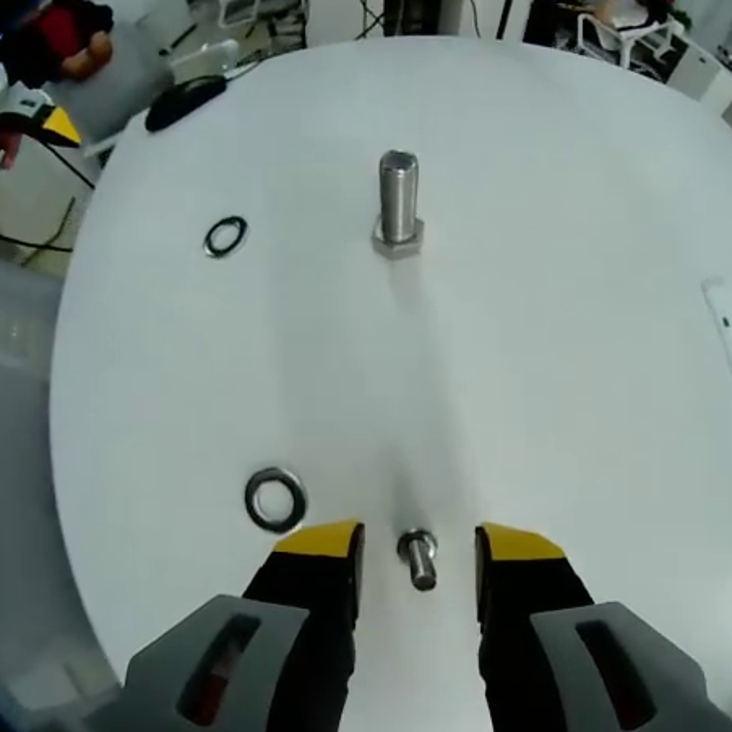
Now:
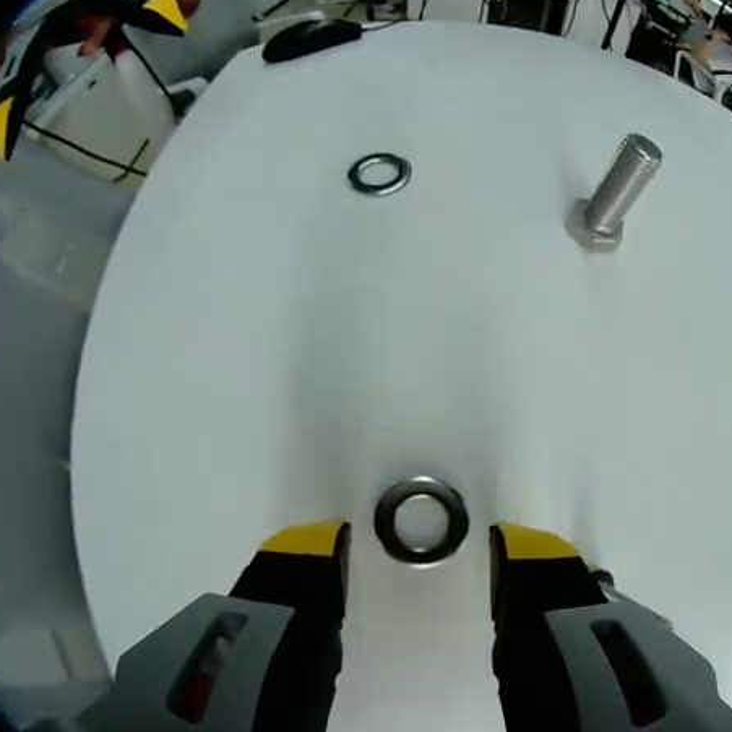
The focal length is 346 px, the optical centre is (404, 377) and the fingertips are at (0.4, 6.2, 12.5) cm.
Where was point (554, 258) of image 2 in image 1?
[368, 277]
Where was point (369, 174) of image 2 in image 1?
[218, 240]
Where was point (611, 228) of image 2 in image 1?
[407, 234]
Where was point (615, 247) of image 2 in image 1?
[418, 250]
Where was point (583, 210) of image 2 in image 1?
[381, 224]
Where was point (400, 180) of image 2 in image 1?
[240, 240]
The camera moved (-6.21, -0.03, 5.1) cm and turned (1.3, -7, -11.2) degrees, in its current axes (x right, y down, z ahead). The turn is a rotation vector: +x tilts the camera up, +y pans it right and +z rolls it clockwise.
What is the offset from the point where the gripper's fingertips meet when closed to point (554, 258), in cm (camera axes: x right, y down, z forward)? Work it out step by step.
In image 1: (368, 277)
Lens distortion: too large to triangulate
Depth by eye ~ 14.9 cm
Right of the camera ~ 7.2 cm
Down from the camera ~ -5.7 cm
Offset = (right, down, depth) - fingertips = (7.2, -5.7, 14.9) - (0.4, 6.2, 12.5) = (6.8, -11.9, 2.4) cm
Between the fingers? no
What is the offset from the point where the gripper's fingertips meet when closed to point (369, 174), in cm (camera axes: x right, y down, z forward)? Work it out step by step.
In image 1: (218, 240)
Lens distortion: too large to triangulate
Depth by eye ~ 16.5 cm
Right of the camera ~ -1.9 cm
Down from the camera ~ -11.1 cm
Offset = (right, down, depth) - fingertips = (-1.9, -11.1, 16.5) - (0.4, 6.2, 12.5) = (-2.3, -17.3, 4.0) cm
Between the fingers? no
